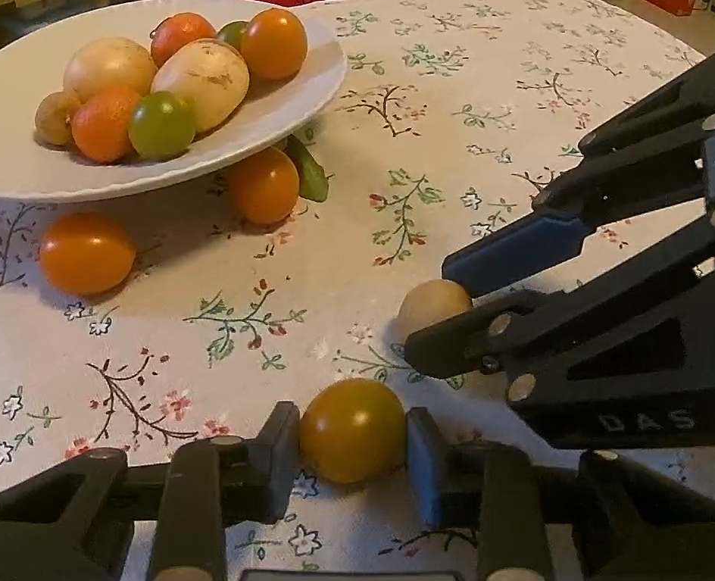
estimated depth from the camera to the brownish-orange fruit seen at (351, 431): 14.1 centimetres
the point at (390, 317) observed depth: 20.1 centimetres
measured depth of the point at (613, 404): 8.8 centimetres
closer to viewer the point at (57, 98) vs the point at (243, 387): the point at (243, 387)
